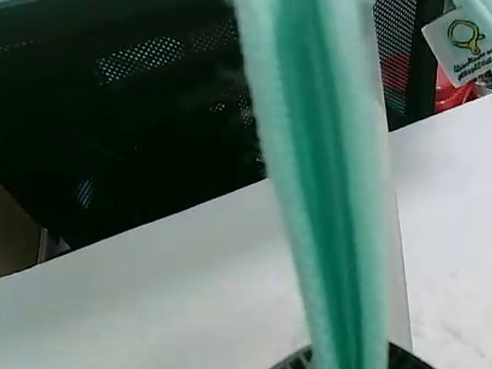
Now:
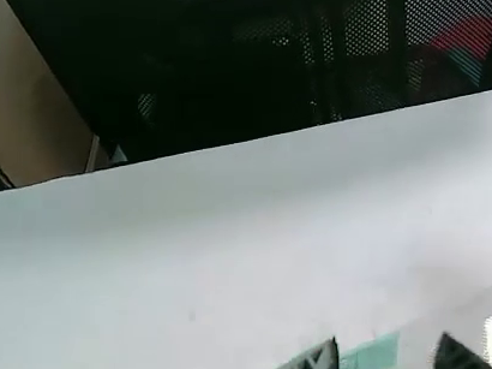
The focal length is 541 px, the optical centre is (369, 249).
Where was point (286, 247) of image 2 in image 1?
[242, 304]
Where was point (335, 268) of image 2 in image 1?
[293, 317]
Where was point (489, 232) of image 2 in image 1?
[436, 256]
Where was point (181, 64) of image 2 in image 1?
[115, 143]
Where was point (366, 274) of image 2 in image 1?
hidden
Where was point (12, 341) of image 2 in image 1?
out of view
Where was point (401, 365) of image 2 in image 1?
out of view
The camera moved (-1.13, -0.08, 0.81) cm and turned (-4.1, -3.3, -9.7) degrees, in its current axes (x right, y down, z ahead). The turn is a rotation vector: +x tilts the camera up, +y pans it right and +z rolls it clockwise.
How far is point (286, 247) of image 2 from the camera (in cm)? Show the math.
Same point in image 1: (242, 304)
Lens distortion: small
Without the rotation = (242, 304) rotated by (4.1, 3.3, 9.7) degrees = (271, 246)
Disparity in x = 271 - 286 = -15 px
Pixels from centre = 271 - 369 = -98 px
Depth = (focal length × move right - pixels from centre × move ahead) / disparity = (541 × (-1.13) - (-98) × 0.81) / (-15) = (-611.33 - (-79.38)) / (-15) = -531.95 / (-15) = 35.5 cm
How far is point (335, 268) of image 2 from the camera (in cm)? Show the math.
Same point in image 1: (293, 317)
Lens distortion: small
Without the rotation = (293, 317) rotated by (4.1, 3.3, 9.7) degrees = (318, 267)
Disparity in x = 318 - 335 = -17 px
Pixels from centre = 318 - 369 = -51 px
Depth = (focal length × move right - pixels from centre × move ahead) / disparity = (541 × (-1.13) - (-51) × 0.81) / (-17) = (-611.33 - (-41.31)) / (-17) = -570.02 / (-17) = 33.5 cm
